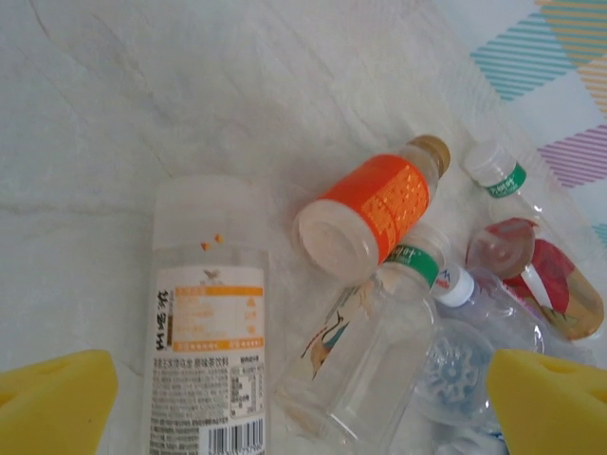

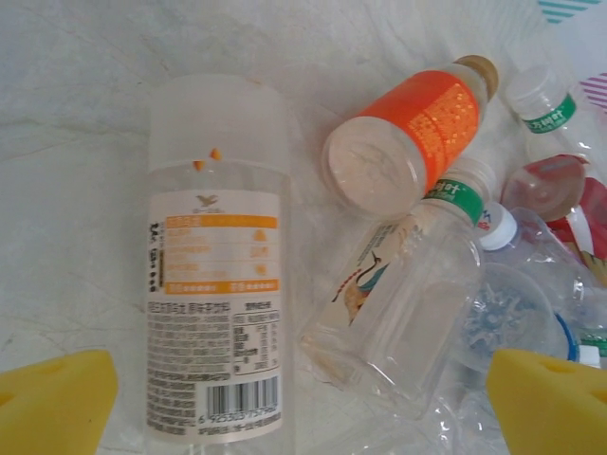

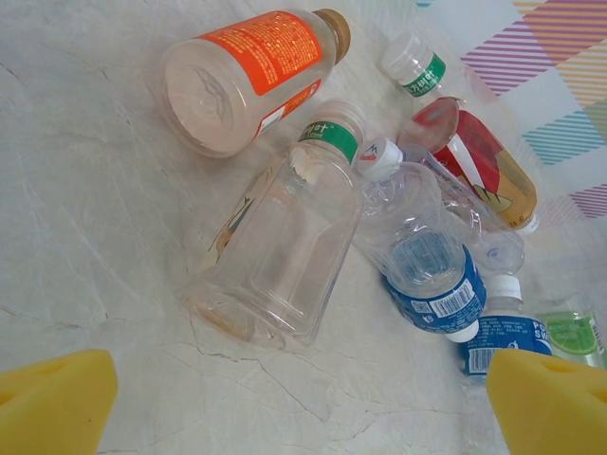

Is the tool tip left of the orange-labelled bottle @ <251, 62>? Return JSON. {"answer": false}
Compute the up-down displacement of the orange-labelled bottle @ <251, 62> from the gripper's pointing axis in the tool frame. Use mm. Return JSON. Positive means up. {"up_mm": 66}
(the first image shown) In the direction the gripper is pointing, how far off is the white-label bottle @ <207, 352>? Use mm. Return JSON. {"answer_mm": 46}
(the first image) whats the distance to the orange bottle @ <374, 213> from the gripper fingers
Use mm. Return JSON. {"answer_mm": 135}
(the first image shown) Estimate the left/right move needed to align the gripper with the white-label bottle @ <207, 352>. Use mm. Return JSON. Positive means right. {"right_mm": -38}
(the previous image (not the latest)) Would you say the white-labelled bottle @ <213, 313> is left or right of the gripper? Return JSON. {"answer": "left"}
